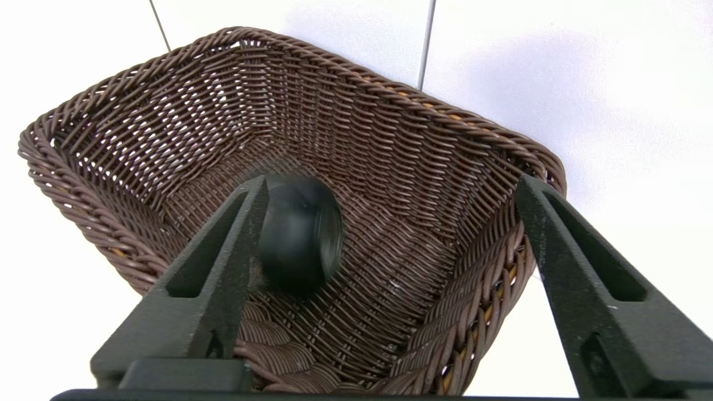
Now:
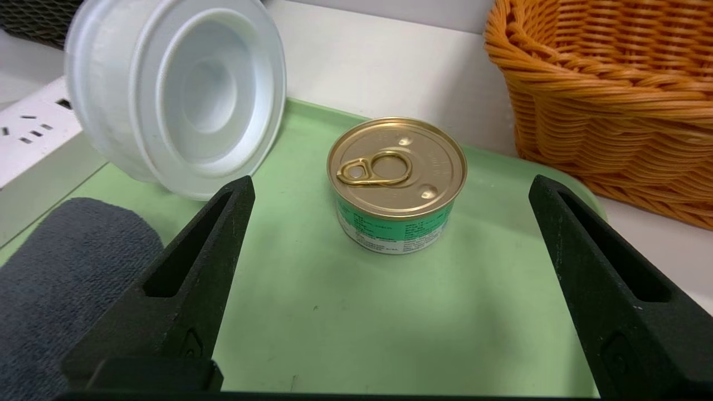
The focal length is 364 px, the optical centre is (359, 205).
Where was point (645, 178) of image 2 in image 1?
out of view
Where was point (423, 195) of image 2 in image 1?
out of view
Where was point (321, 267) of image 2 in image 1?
out of view
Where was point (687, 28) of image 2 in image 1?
out of view
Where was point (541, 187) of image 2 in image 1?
on the gripper
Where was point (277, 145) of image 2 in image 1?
out of view
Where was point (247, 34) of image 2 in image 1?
out of view
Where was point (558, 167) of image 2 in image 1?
out of view
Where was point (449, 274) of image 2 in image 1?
out of view
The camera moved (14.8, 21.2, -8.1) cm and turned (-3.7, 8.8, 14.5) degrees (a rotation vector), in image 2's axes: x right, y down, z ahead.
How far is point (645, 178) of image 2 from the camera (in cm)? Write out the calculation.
Same point in image 1: out of view, so can't triangulate
Estimated depth ≈ 18.3 cm
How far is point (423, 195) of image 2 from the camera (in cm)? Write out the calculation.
Same point in image 1: out of view, so can't triangulate
Estimated depth ≈ 16.3 cm
